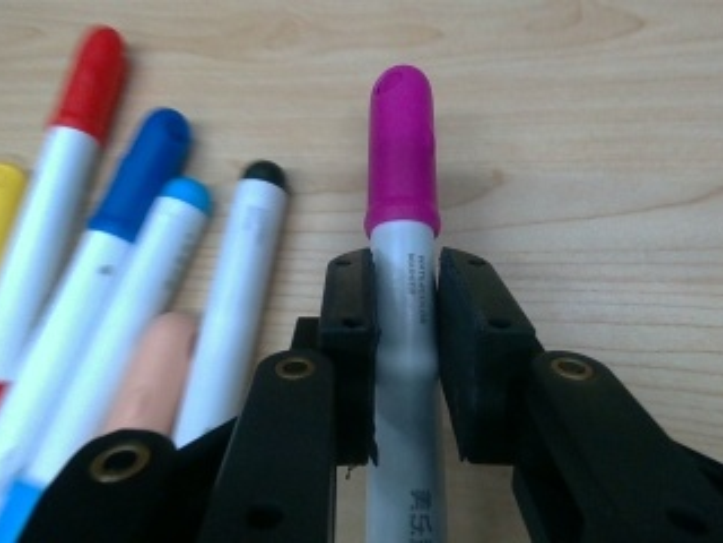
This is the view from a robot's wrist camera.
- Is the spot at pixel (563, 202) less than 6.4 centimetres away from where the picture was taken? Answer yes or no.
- No.
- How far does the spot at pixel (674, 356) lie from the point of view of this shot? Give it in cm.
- Roughly 12.5 centimetres.
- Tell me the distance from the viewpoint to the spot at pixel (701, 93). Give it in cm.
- Roughly 15.2 centimetres.
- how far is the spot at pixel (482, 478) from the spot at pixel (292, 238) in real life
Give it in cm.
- Roughly 8.4 centimetres.
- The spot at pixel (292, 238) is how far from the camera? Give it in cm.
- Roughly 15.0 centimetres.
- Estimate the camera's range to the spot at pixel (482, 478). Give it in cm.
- Roughly 11.8 centimetres.
